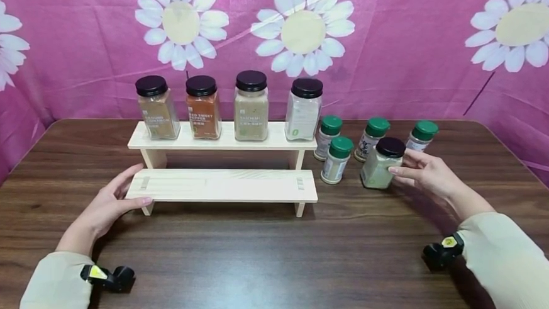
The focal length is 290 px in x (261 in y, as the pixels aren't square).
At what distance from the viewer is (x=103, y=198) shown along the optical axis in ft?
1.35

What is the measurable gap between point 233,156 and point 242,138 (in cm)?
12.0

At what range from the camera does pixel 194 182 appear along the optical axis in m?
0.46

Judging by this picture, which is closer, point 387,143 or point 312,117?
point 312,117

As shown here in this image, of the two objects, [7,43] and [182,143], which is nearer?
[182,143]

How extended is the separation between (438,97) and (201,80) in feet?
1.78

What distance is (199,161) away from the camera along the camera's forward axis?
0.57 m

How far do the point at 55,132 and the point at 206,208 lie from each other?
1.370 ft

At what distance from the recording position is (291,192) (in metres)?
0.46

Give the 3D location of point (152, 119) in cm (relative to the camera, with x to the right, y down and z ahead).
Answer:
(-17.8, -5.6, 40.8)

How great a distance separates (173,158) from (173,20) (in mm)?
290

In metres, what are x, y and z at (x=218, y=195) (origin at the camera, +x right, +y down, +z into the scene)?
(-0.089, 0.071, 0.452)

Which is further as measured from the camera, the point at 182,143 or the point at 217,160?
the point at 217,160

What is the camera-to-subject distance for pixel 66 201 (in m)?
0.47

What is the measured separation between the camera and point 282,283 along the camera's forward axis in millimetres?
410

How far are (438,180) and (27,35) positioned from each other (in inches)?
30.25

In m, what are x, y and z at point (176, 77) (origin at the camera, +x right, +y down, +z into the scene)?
(-0.202, -0.174, 0.574)

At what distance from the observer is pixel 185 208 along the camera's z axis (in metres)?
0.48

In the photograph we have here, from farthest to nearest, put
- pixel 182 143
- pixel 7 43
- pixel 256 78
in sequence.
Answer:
pixel 7 43, pixel 182 143, pixel 256 78

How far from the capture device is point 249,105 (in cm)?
40.2

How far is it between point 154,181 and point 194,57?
275 mm

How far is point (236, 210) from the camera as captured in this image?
49.1cm

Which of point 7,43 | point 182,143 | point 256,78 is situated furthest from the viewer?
point 7,43
